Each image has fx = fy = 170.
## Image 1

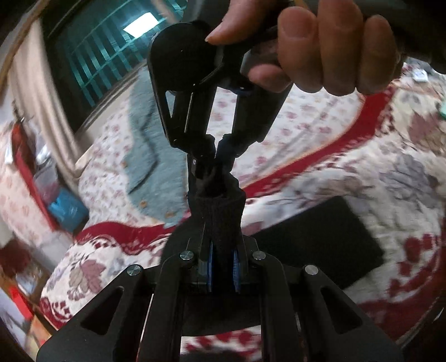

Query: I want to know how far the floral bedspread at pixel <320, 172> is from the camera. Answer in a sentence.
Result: I'd estimate 0.333 m.
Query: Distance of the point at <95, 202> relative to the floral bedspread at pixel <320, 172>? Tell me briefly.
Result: About 0.917 m apart.
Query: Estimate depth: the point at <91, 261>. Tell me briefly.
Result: 0.387 m or so.
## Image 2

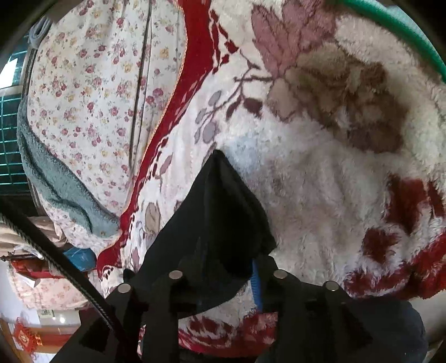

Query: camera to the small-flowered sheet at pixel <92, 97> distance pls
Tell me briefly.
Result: Roughly 0.306 m from the viewpoint.
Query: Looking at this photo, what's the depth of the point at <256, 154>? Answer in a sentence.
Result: The depth is 0.143 m.
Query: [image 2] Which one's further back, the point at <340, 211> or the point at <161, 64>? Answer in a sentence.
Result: It would be the point at <161, 64>.
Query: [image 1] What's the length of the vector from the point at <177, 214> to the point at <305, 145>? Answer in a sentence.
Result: It's about 0.456 m.
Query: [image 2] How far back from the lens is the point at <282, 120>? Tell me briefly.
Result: About 0.127 m from the camera.
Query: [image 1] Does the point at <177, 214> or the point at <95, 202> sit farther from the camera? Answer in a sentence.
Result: I think the point at <95, 202>.
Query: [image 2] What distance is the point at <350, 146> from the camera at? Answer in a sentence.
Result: I'd estimate 0.088 m.
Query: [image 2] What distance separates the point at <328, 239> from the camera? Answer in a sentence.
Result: I'd say 0.093 m.
